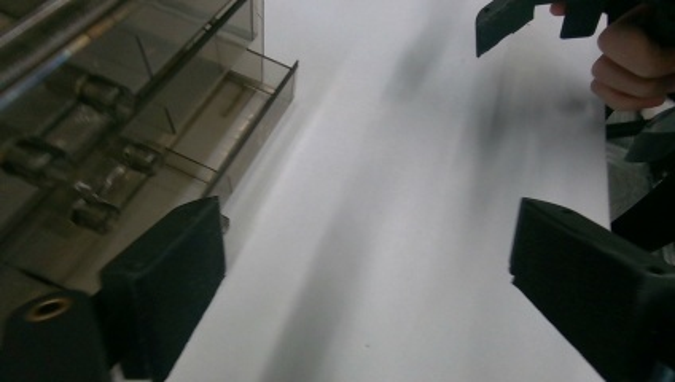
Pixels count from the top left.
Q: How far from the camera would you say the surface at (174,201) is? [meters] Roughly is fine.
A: 0.18 m
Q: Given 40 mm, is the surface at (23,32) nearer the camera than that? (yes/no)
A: No
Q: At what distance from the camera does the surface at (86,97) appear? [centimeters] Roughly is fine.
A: 10 cm
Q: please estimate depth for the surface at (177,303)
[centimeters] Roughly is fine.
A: 7 cm
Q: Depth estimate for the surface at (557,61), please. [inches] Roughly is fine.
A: 12 in
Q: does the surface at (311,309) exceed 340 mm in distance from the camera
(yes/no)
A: No
